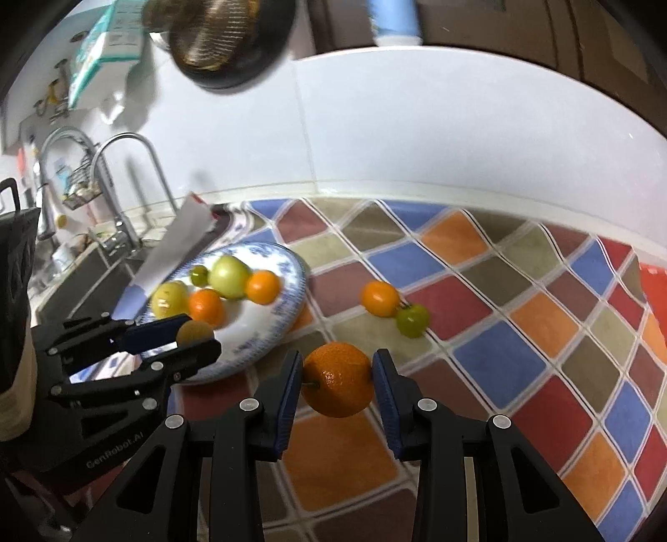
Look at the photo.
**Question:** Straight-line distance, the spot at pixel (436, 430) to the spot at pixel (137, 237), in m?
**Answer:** roughly 0.714 m

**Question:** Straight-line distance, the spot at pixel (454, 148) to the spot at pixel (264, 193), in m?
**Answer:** roughly 0.299 m

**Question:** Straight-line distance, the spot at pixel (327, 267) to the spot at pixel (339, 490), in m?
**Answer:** roughly 0.233 m

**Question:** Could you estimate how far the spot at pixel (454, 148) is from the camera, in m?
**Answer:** The camera is 0.262 m from the spot at pixel (454, 148).

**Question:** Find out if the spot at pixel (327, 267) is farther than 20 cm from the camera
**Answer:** yes

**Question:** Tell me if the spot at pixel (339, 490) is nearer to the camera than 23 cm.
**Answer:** yes

